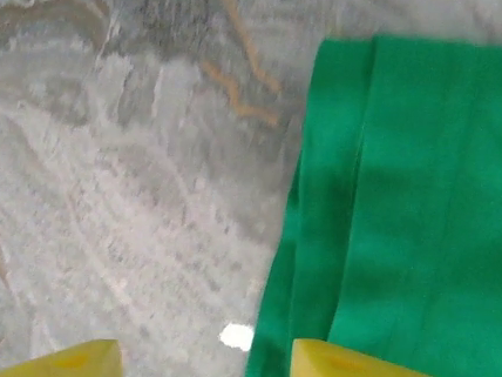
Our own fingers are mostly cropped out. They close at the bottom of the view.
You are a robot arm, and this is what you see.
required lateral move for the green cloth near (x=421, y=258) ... right
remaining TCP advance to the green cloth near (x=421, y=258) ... 31 millimeters
